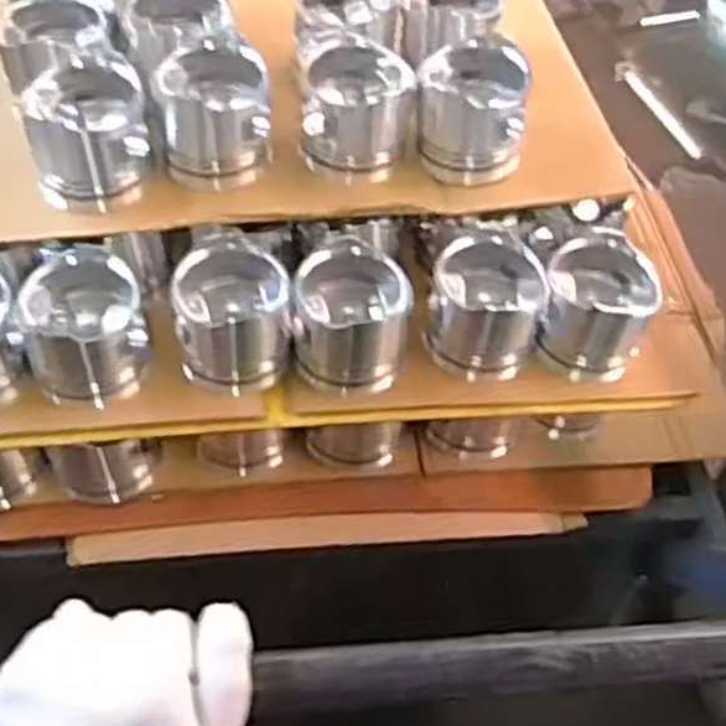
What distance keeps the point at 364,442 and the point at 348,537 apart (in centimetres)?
8.2

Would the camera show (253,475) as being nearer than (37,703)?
No

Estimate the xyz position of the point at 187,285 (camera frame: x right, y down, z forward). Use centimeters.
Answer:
(-13.5, -6.0, 71.7)

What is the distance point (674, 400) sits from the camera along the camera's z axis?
0.770 metres

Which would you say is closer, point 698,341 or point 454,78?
point 454,78

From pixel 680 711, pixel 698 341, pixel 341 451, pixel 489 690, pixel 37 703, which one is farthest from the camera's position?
pixel 680 711

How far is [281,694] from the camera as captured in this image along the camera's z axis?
1.655 feet

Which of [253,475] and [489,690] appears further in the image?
[253,475]

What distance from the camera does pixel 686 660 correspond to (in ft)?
1.750

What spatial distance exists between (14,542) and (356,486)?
0.964ft

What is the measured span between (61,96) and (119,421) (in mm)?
255

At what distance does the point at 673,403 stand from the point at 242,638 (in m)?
0.432

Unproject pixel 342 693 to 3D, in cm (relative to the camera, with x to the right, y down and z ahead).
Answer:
(-1.1, 17.8, 51.5)

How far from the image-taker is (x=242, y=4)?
1043mm

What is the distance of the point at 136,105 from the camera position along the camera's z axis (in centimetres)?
70.2

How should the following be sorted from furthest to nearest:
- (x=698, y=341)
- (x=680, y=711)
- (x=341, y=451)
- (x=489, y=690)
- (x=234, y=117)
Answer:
(x=680, y=711)
(x=698, y=341)
(x=341, y=451)
(x=234, y=117)
(x=489, y=690)

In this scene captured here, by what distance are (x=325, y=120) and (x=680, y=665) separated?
452mm

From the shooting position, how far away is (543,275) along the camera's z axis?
2.453 ft

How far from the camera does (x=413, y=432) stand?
82.9cm

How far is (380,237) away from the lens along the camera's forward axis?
0.765 metres

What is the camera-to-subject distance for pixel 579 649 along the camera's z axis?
52.3cm

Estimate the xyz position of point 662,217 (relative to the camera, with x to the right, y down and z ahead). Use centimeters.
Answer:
(32.6, -15.9, 102.3)

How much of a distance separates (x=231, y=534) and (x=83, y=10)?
455 millimetres
